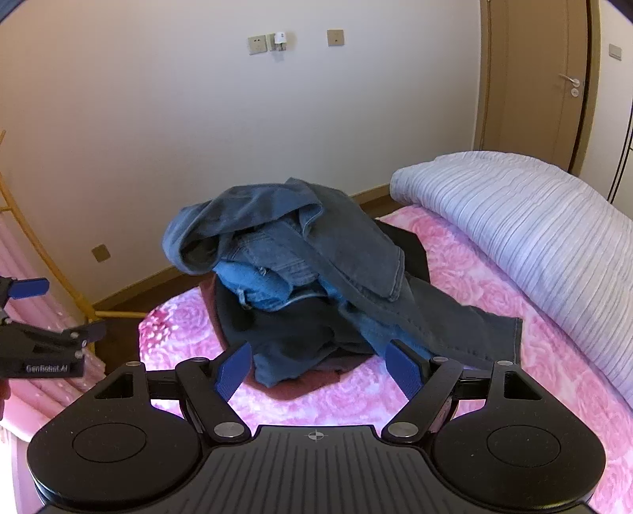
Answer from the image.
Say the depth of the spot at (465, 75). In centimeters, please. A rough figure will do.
181 centimeters
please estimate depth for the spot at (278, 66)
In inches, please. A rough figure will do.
51 inches
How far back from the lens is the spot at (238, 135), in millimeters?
1454 millimeters
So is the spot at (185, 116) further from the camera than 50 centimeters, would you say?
Yes
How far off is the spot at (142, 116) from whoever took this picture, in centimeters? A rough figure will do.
114 centimeters
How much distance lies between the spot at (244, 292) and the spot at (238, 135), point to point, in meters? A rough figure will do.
1.18 meters
